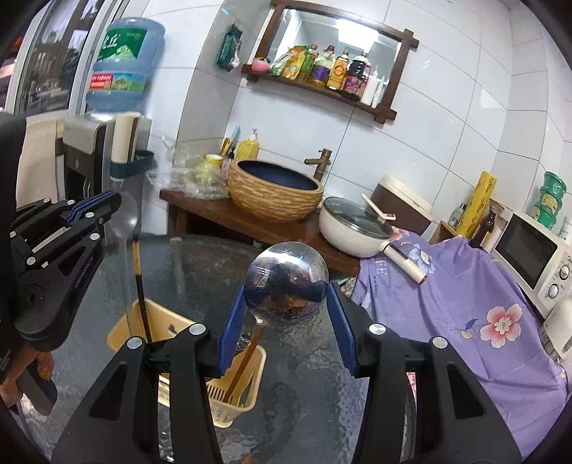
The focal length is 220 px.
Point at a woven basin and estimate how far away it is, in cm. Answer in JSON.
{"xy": [275, 192], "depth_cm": 70.4}
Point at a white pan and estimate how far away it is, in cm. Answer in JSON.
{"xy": [348, 226], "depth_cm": 68.1}
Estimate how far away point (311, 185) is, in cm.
92.5
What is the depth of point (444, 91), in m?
0.743
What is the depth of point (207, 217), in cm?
75.2
